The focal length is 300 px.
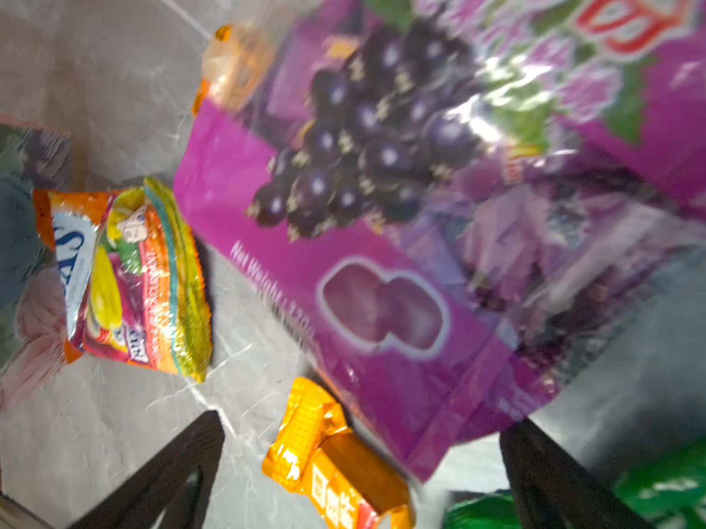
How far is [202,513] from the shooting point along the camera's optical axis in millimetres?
88

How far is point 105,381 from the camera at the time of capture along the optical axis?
28.4 centimetres

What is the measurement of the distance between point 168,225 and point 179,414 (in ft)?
0.46

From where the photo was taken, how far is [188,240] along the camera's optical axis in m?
0.19

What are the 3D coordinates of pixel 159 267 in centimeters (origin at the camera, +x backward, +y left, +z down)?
(-18.5, 11.9, 0.2)

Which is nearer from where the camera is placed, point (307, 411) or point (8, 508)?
point (307, 411)

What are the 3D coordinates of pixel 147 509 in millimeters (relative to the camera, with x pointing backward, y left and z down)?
(-67, 45, 50)

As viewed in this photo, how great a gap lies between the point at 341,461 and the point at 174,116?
0.791 ft

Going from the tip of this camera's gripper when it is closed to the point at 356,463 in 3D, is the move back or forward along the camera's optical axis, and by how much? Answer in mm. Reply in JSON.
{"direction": "forward", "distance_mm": 55}

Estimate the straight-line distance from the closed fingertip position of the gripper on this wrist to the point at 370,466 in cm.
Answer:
7.2

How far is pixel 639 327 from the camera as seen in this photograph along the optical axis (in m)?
0.10

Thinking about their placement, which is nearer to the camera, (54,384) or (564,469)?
(564,469)

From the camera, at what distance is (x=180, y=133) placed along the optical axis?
0.713 feet

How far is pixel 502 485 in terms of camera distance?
0.427 ft

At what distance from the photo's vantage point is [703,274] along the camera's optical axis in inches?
3.81

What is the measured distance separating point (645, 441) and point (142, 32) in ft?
1.24

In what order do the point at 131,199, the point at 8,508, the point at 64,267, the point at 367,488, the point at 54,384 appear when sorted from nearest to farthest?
the point at 367,488
the point at 131,199
the point at 64,267
the point at 54,384
the point at 8,508

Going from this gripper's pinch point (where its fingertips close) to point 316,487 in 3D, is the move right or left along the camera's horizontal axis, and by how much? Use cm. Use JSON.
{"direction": "left", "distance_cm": 2.2}

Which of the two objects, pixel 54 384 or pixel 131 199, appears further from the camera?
pixel 54 384

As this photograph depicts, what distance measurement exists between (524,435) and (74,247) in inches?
11.85

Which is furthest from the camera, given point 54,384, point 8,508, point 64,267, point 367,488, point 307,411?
point 8,508

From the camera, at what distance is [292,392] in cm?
16.8

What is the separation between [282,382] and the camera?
0.606ft

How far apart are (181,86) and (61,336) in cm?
22.4

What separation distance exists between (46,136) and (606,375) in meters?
0.36

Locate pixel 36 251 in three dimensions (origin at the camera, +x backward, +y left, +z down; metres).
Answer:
(-0.227, 0.236, -0.009)

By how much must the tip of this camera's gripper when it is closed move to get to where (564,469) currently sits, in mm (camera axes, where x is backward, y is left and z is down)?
(28, -46, -5)
